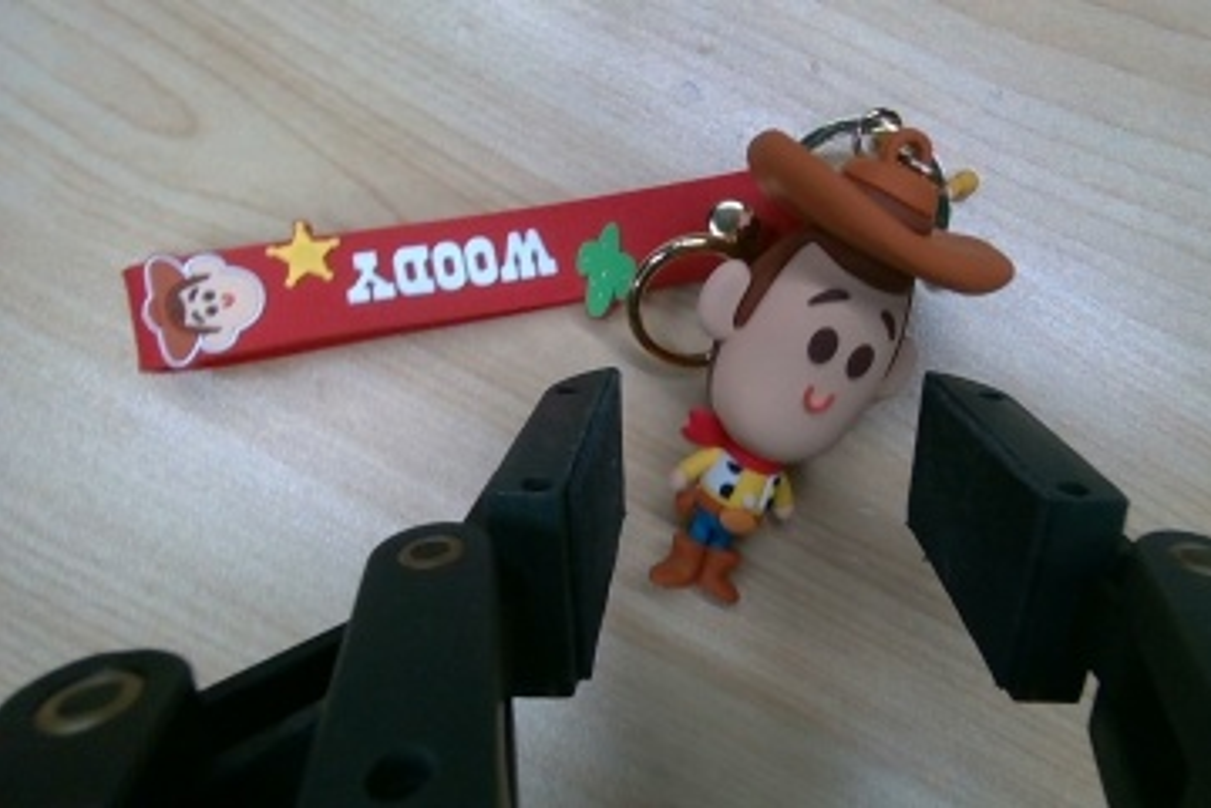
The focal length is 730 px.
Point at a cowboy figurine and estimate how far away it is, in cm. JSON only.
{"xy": [802, 311], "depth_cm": 9.9}
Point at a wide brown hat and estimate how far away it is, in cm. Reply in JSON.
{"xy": [869, 203], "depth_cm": 9.2}
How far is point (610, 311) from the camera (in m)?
0.126
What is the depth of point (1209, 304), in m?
0.129
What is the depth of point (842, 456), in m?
0.126
